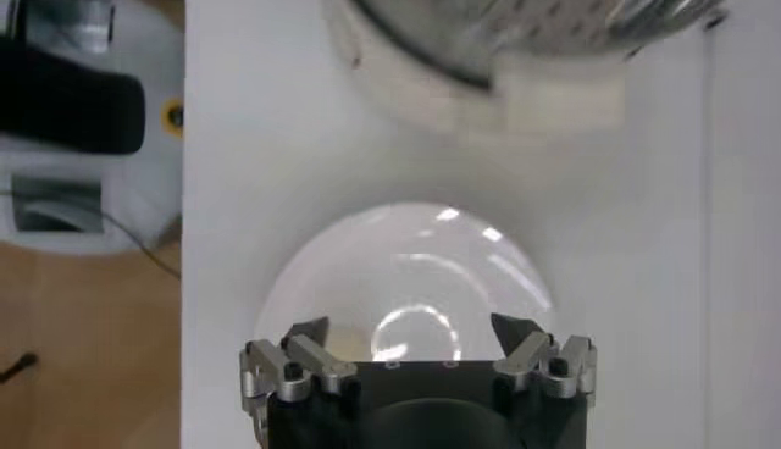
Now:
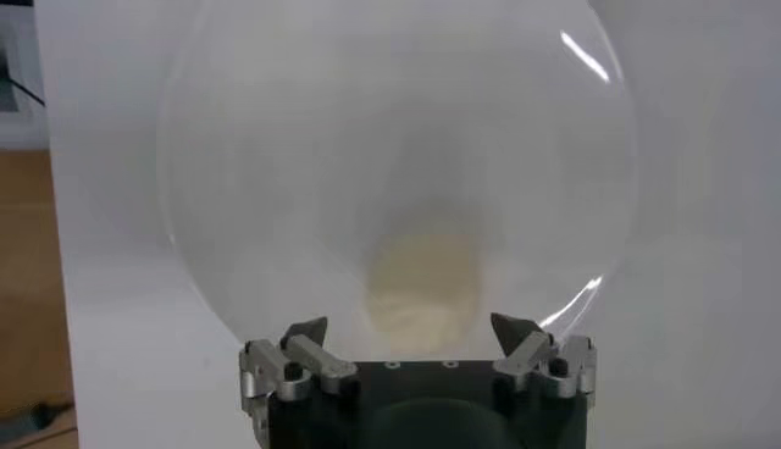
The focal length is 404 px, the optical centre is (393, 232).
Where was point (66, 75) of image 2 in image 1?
[195, 302]
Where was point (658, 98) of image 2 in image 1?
[579, 298]
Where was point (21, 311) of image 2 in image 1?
[74, 388]
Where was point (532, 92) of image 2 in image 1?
[488, 302]
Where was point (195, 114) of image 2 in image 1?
[272, 330]
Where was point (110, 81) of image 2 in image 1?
[220, 305]
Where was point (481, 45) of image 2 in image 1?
[453, 275]
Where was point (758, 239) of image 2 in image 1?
[661, 394]
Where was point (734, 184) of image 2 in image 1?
[639, 355]
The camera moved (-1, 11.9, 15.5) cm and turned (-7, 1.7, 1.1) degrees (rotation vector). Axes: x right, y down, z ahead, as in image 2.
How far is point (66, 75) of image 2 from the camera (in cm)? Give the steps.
Match in image 1: (195, 302)
Lens distortion: small
Corrected for the turn = (195, 302) rotated by (7, -1.7, -1.1) degrees = (184, 257)
Parallax in y = 257 − 75 = 182 px
Pixels from centre = 257 − 232 = 25 px
Depth = (focal length × move down − pixels from centre × move ahead) ÷ parallax = (404 × 11.9 − 25 × 15.5) ÷ 182 = (4807.6 − 387.5) ÷ 182 = 4420.1 ÷ 182 = 24.3 cm
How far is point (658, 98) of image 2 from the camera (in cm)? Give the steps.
Match in image 1: (579, 298)
Lens distortion: small
Corrected for the turn = (579, 298) rotated by (7, -1.7, -1.1) degrees = (563, 244)
Parallax in y = 244 − 98 = 146 px
Pixels from centre = 244 − 232 = 12 px
Depth = (focal length × move down − pixels from centre × move ahead) ÷ parallax = (404 × 11.9 − 12 × 15.5) ÷ 146 = (4807.6 − 186) ÷ 146 = 4621.6 ÷ 146 = 31.7 cm
